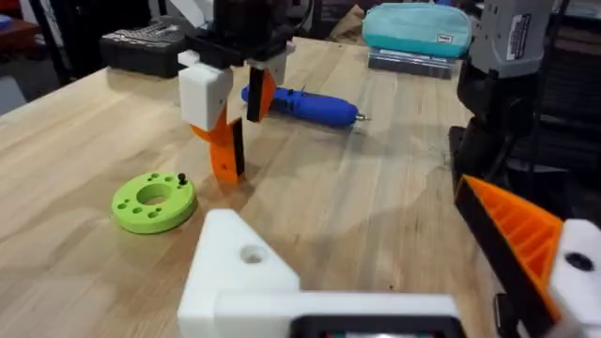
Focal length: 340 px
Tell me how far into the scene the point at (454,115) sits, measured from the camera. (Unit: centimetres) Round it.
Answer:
62 cm or so.
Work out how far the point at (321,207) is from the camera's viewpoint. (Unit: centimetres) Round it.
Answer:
Approximately 42 cm.
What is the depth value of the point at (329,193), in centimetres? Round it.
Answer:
I'd say 44 cm.
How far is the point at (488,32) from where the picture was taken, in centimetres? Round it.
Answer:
The camera is 36 cm from the point at (488,32).
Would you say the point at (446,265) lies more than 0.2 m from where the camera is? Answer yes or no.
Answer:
Yes.
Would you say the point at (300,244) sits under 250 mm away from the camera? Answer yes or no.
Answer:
No.
